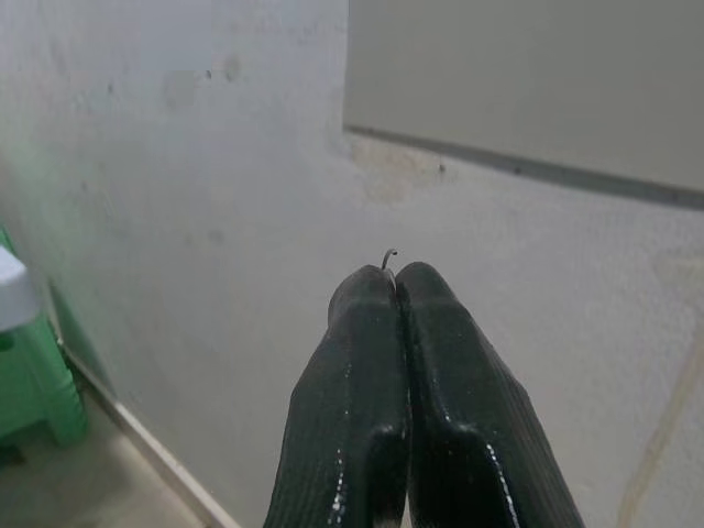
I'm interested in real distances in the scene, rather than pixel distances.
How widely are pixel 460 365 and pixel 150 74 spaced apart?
0.55 m

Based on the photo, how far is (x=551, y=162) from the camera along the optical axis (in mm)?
260

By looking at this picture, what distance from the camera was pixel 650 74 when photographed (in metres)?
0.22

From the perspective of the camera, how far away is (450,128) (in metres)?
0.29

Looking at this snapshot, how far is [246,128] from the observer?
1.384 feet

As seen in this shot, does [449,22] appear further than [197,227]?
No

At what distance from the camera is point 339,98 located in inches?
13.46

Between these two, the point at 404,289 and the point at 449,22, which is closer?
the point at 404,289

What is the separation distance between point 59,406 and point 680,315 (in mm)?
1137

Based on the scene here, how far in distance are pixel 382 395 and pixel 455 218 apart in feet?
0.87

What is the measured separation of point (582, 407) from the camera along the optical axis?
297 mm

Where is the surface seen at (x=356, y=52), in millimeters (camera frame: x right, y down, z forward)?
(3, -148, 318)

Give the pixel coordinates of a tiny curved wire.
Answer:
[387,256]

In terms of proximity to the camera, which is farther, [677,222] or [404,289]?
[677,222]

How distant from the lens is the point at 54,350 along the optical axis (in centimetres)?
96.8

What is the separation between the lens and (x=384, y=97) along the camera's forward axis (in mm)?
316

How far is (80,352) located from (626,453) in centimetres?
113.1

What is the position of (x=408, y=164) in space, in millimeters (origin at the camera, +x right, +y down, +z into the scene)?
(41, -68, 322)

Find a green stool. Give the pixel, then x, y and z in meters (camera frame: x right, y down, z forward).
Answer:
(32, 374), at (-0.666, 0.239, 0.927)
